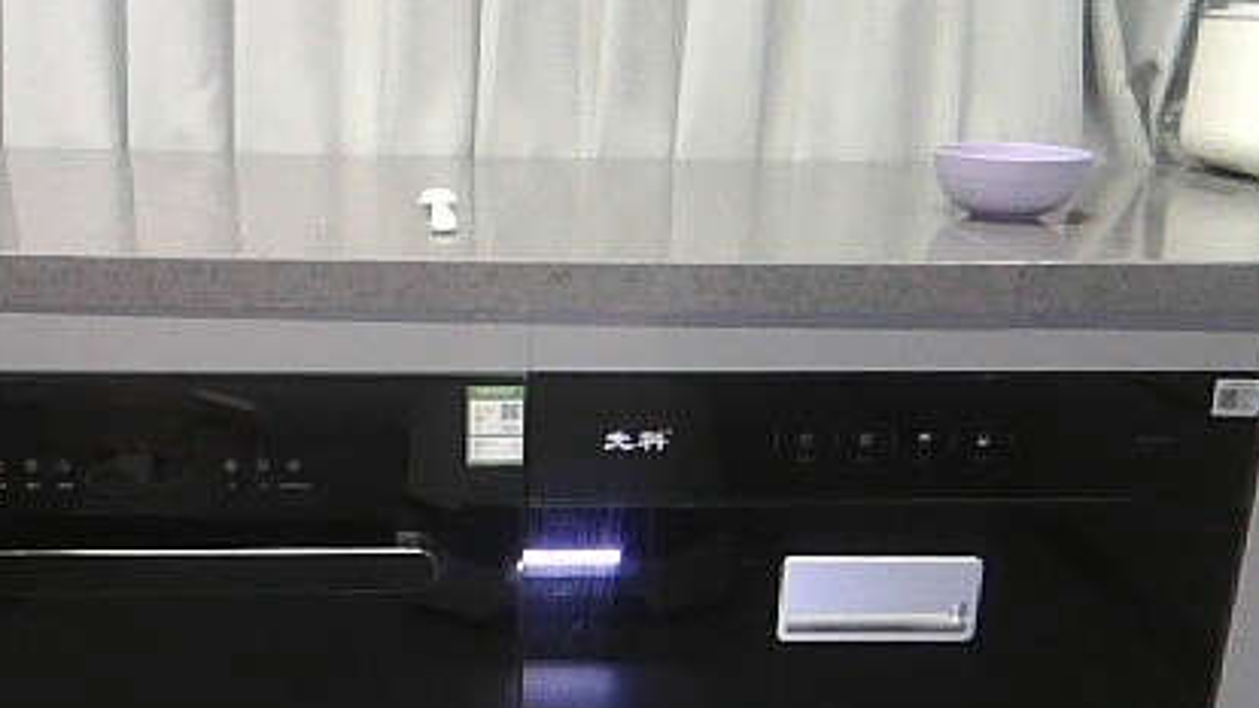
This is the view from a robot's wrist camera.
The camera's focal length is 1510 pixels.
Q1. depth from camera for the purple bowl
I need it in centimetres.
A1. 127.2

